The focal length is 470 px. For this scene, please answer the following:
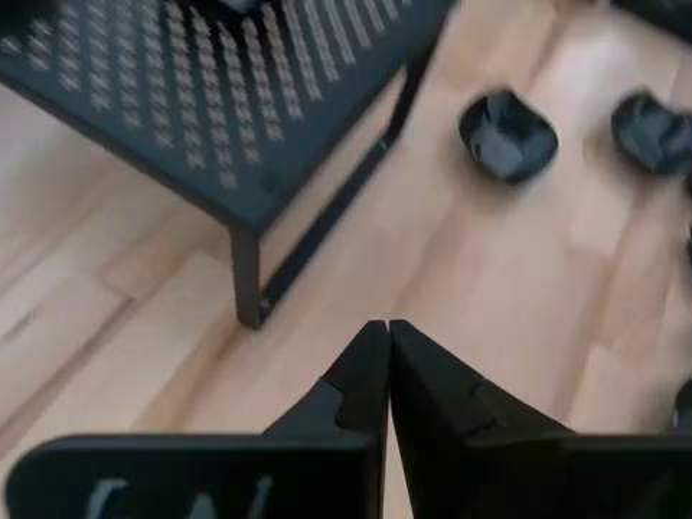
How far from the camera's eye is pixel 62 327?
27.9 centimetres

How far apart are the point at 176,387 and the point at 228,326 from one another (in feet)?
0.154

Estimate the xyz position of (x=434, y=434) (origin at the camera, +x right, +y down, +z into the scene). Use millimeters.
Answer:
(13, 26, 68)

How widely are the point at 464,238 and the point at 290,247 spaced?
13.6 cm

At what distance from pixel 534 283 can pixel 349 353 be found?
1.002 ft

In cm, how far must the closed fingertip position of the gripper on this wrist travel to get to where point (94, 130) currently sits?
15.4

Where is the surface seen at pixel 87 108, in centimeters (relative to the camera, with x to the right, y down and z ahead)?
(-10.5, -6.1, 19.0)

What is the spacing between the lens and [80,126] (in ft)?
0.623

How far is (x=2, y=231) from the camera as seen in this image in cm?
29.9

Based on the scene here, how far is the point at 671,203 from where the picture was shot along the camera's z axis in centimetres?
42.2

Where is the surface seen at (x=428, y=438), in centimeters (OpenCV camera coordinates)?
(1.3, 2.7, 7.0)

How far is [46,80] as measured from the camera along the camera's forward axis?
193mm

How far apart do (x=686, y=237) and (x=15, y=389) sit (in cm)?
51.7

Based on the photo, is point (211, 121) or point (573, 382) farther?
point (573, 382)

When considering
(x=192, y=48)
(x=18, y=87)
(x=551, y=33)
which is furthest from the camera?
(x=551, y=33)

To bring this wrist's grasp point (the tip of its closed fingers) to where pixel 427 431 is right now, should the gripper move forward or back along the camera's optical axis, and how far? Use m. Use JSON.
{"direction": "back", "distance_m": 0.038}

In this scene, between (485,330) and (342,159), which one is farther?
(342,159)

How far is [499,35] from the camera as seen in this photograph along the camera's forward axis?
1.601 feet

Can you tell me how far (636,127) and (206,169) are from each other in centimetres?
41.3

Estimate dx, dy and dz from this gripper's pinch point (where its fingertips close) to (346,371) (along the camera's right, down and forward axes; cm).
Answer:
(-1.1, -0.2, -3.2)

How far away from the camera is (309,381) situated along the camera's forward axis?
0.291 meters

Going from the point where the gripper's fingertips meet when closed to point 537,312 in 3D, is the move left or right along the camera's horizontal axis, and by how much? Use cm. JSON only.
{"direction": "right", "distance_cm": 13.1}

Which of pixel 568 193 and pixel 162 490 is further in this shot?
pixel 568 193

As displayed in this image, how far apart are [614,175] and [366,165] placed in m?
0.235

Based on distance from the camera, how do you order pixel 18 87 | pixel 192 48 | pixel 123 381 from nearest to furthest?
pixel 18 87 < pixel 192 48 < pixel 123 381

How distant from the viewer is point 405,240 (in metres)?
0.352

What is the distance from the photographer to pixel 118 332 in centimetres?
28.3
